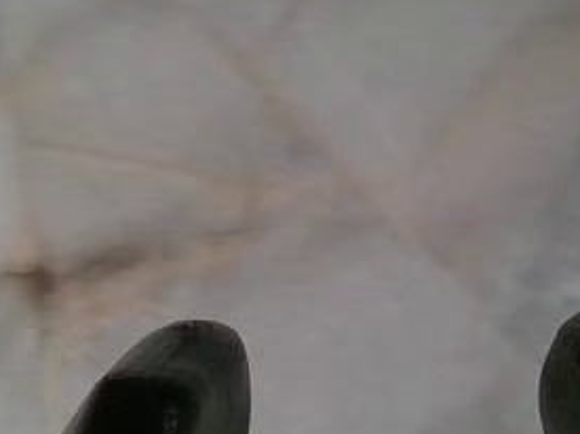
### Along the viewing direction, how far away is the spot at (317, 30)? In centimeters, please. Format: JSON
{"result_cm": 68.6}

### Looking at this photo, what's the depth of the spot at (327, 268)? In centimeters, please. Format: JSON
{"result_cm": 65.9}

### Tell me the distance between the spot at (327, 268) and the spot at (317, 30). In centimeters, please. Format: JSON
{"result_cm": 18.7}

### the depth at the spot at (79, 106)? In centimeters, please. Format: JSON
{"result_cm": 67.1}

